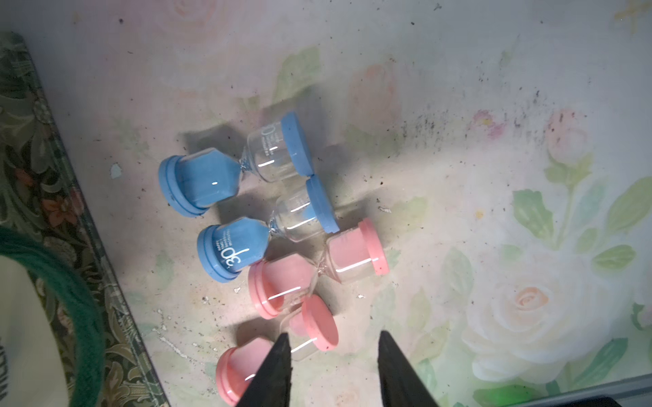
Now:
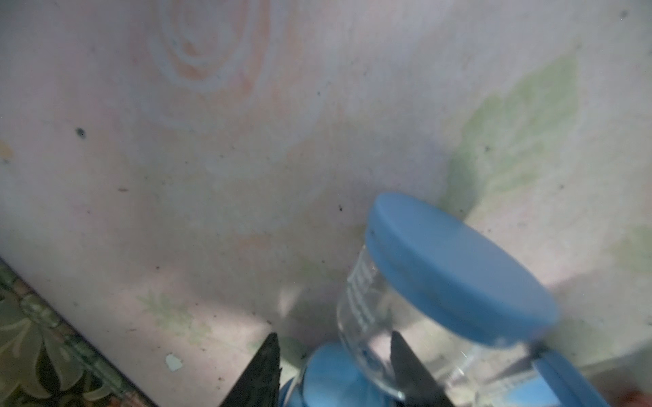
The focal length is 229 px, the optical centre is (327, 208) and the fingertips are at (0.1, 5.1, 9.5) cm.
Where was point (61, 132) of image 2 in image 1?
[111, 18]
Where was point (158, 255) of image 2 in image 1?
[134, 92]
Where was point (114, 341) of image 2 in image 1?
[81, 146]
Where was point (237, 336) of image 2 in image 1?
[163, 155]
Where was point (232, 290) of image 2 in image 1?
[169, 122]
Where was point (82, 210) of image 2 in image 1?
[102, 56]
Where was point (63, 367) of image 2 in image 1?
[36, 159]
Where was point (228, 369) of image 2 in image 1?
[150, 181]
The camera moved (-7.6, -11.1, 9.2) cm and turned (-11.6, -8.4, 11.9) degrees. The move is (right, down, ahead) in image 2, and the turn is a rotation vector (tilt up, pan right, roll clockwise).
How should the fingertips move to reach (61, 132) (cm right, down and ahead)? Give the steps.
Same point in image 1: (111, 18)
Lens distortion: small, but non-square pixels can throw off triangulation
Depth by eye ≈ 7.8 cm
Right of the camera ≈ -9.1 cm
Down from the camera ≈ -2.4 cm
From the fingertips = (right, down, depth) - fingertips = (-9.1, -2.4, 7.8) - (0.1, 5.1, 9.5) = (-9.2, -7.5, -1.7) cm
If I closed now, would that point be between the fingertips? no
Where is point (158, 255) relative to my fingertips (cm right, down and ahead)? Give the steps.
Same point in image 1: (134, 92)
Lens distortion: small, but non-square pixels can throw off triangulation
Depth by eye ≈ 9.4 cm
Right of the camera = (x - centre x) · depth / focal length = (158 - 327) · 9.4 / 229 = -6.9 cm
Down from the camera = (y - centre y) · depth / focal length = (255 - 208) · 9.4 / 229 = 1.9 cm
From the fingertips = (right, down, depth) - fingertips = (-6.9, 1.9, 9.4) - (0.1, 5.1, 9.5) = (-7.0, -3.2, -0.1) cm
If I closed now, would that point be between the fingertips? no
